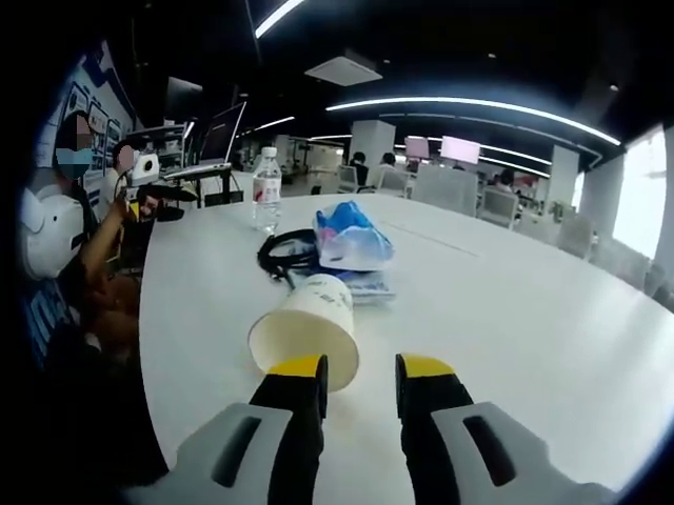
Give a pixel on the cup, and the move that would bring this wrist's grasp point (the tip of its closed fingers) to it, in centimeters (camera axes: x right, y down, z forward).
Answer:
(308, 326), offset (-4.0, -1.5, -0.3)

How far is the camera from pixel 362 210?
0.763 meters

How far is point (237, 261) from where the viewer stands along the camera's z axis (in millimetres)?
321

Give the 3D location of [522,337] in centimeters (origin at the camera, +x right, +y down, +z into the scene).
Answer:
(20.9, 9.9, 21.1)

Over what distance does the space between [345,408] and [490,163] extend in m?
5.756

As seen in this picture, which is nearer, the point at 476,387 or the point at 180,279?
the point at 476,387

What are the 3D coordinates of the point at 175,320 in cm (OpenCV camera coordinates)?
(-19.9, 6.8, 17.7)

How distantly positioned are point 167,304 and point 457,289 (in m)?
0.402

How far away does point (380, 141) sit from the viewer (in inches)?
190.85

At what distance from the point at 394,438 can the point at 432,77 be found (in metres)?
4.039

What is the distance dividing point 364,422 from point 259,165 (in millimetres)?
464

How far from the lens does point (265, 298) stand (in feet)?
0.807

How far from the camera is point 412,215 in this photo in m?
0.809

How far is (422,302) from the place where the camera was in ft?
0.904

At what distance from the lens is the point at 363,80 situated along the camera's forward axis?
277.8 cm

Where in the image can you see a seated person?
[63, 242]

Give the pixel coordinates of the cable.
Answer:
[284,253]

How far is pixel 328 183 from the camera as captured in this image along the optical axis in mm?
4770

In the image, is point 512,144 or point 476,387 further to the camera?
point 512,144

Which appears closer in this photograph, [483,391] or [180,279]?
[483,391]
